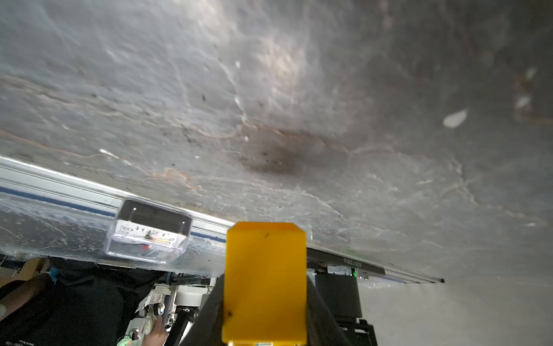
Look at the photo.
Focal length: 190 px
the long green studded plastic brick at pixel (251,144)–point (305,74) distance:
Long green studded plastic brick not found
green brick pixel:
Not visible
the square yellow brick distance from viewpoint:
75 mm
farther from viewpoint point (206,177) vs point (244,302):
Point (206,177)
